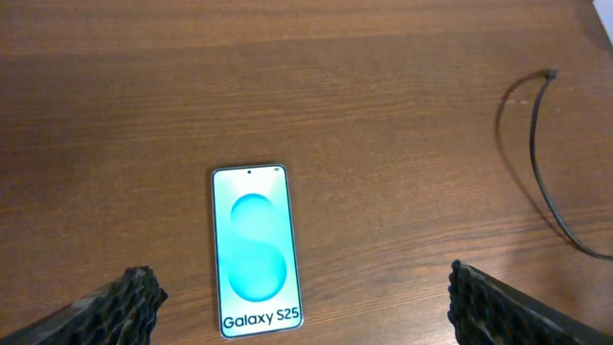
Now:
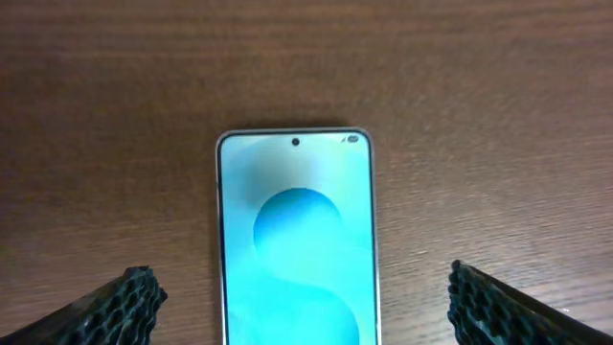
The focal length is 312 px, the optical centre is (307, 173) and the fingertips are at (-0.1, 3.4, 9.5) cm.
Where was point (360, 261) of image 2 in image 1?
[284, 228]
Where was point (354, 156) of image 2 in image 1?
[277, 177]
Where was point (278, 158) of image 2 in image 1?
[241, 179]
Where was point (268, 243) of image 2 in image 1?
[238, 221]
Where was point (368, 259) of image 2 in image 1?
[288, 227]
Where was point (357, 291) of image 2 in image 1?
[283, 243]
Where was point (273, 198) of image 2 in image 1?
[240, 199]
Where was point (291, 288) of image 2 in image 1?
[250, 243]
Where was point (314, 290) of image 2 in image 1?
[262, 244]
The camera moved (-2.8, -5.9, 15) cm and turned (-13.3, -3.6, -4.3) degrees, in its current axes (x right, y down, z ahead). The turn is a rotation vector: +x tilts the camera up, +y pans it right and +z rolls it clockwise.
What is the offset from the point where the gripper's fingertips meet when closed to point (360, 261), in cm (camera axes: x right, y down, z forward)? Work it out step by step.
Match in image 1: (284, 228)
Lens distortion: small
Without the rotation = (284, 228) rotated by (13.3, 3.6, 4.3) degrees = (303, 154)
Shift in y = 154 − 261 = -107 px
Pixels from centre = 154 − 173 = -19 px
Depth = (focal length × move down − pixels from centre × move ahead) / shift = (312 × (-5.9) − (-19) × 15) / (-107) = (-1840.8 − (-285)) / (-107) = -1555.8 / (-107) = 14.5 cm
Right of the camera = (x − centre x) × depth / focal length = (360 − 307) × 14.5 / 312 = 2.5 cm
Down from the camera = (y − centre y) × depth / focal length = (261 − 173) × 14.5 / 312 = 4.1 cm
From the fingertips = (right, down, depth) − fingertips = (2.5, 4.1, 14.5) − (-0.1, 3.4, 9.5) = (2.6, 0.7, 5.0) cm
If I closed now, would that point be between the fingertips? no
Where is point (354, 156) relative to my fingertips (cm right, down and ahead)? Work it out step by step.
Match in image 1: (277, 177)
Lens distortion: small
Without the rotation = (277, 177) rotated by (13.3, 3.6, 4.3) degrees = (299, 102)
Shift in x = 299 − 354 = -55 px
Pixels from centre = 299 − 307 = -8 px
Depth = (focal length × move right − pixels from centre × move ahead) / shift = (312 × (-2.8) − (-8) × 15) / (-55) = (-873.6 − (-120)) / (-55) = -753.6 / (-55) = 13.7 cm
Right of the camera = (x − centre x) × depth / focal length = (354 − 307) × 13.7 / 312 = 2.1 cm
Down from the camera = (y − centre y) × depth / focal length = (156 − 173) × 13.7 / 312 = -0.7 cm
From the fingertips = (right, down, depth) − fingertips = (2.1, -0.7, 13.7) − (-0.1, 3.4, 9.5) = (2.2, -4.1, 4.2) cm
If I closed now, would that point be between the fingertips? no
